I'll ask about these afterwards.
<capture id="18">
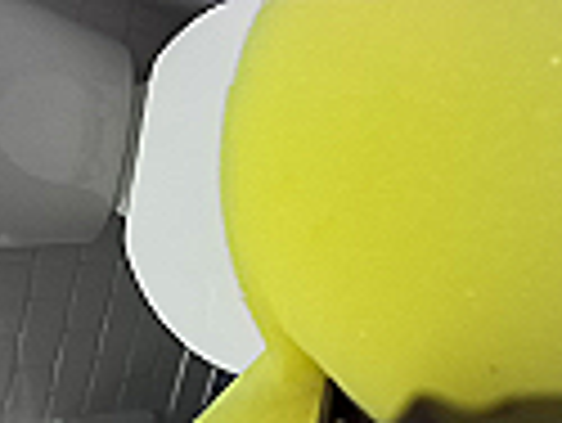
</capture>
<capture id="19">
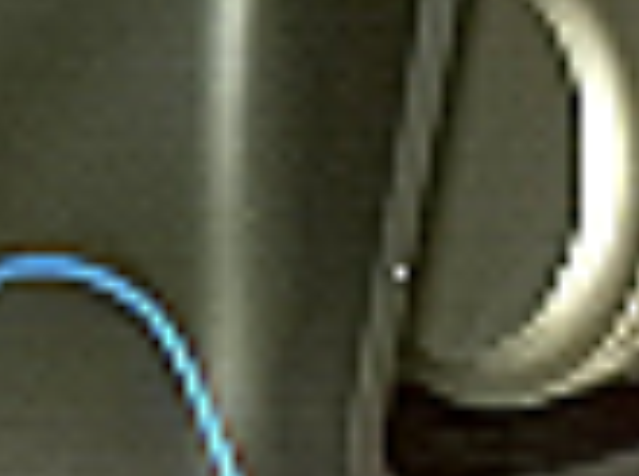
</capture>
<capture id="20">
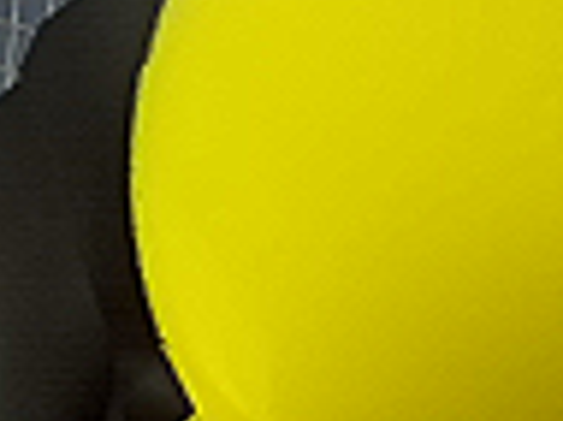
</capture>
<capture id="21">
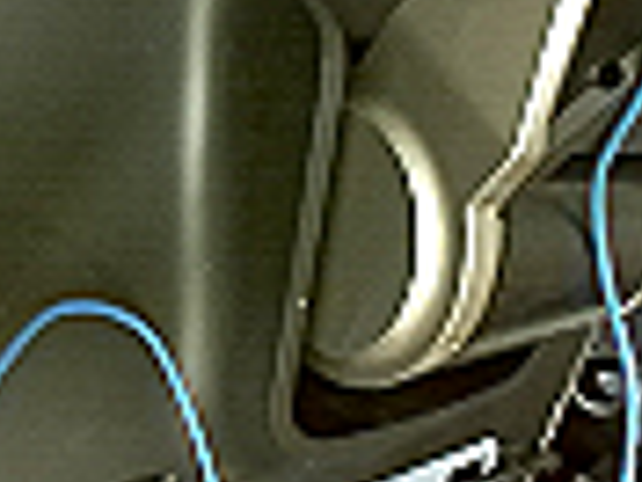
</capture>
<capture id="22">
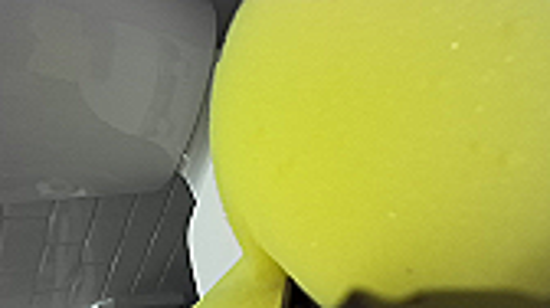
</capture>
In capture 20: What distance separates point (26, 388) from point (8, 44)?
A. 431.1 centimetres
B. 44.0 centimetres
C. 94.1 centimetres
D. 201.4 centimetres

B

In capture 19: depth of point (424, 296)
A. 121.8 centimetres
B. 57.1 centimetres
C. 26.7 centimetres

C

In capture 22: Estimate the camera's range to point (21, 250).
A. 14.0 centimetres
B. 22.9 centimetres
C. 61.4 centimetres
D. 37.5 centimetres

C

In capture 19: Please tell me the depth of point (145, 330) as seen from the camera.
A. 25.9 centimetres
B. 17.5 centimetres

A

